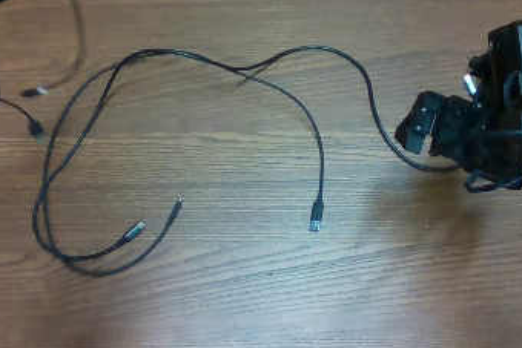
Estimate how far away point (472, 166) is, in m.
0.728
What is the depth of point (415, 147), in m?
0.742
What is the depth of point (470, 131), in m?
0.708
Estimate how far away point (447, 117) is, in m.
0.726
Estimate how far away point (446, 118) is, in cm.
72.5
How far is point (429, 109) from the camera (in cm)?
74.4
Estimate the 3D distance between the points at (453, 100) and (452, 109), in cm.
1.0
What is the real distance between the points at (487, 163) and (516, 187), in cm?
7.6
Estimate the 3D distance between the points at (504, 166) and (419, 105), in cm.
11.0
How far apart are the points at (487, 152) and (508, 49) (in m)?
0.106
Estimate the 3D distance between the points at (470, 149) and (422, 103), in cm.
7.1
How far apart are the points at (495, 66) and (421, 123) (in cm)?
10.8
